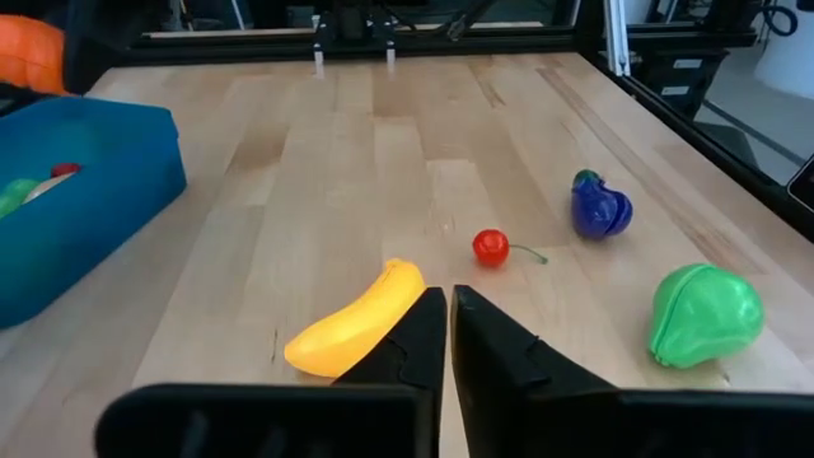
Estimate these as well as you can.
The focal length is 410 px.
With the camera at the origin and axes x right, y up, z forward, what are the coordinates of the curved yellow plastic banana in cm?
(-4.0, -5.8, 21.2)
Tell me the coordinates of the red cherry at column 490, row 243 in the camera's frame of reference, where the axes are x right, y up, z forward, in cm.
(5.4, -0.7, 28.0)
